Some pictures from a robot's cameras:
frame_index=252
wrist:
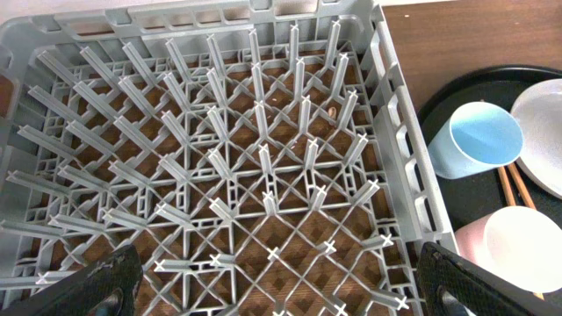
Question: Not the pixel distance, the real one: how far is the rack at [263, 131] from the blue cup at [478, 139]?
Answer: about 26.6cm

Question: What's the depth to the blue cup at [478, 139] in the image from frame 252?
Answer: about 34.4cm

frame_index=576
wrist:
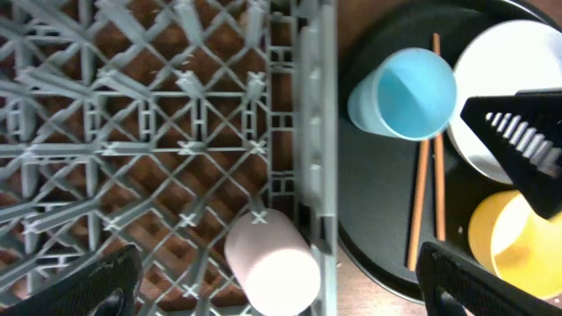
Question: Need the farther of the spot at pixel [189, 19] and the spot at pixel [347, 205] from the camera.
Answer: the spot at pixel [347, 205]

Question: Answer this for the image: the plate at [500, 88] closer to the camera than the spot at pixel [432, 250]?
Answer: no

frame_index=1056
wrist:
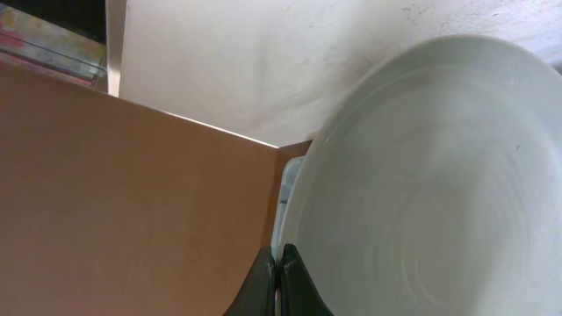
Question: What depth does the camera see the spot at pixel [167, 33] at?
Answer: about 29.7cm

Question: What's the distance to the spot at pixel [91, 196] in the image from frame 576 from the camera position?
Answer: about 27.5cm

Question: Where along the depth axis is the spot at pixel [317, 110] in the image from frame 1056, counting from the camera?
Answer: about 43.0cm

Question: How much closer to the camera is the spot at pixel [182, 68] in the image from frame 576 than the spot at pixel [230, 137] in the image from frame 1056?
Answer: 32.9cm

